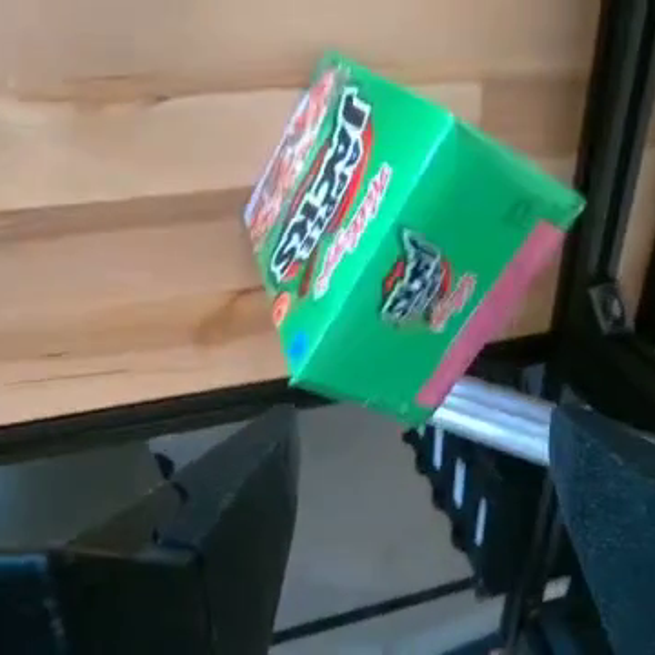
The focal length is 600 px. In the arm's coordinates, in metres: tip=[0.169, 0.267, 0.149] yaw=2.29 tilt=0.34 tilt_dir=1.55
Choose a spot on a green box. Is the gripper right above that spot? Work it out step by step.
Green box: at (404, 255)
Going straight down, the gripper lands at: (378, 310)
Error right in the image ≈ 0.007 m
Error up in the image ≈ 0.013 m
Image right, in the arm's axes = (cos(yaw), sin(yaw)) = (cos(2.29), sin(2.29)) = (-0.659, 0.752)
Image up, in the arm's axes = (-sin(yaw), cos(yaw)) = (-0.752, -0.659)
Move = error right × image right + error up × image up = 0.007 × (-0.659, 0.752) + 0.013 × (-0.752, -0.659) = (-0.014, -0.003) m
Goal = tip + move = (0.169, 0.267) + (-0.014, -0.003) = (0.155, 0.264) m
Distance to move = √((-0.014)² + (-0.003)²) = 0.014 m
Lined up (within 0.02 m)? 0.014 < 0.02, so yes
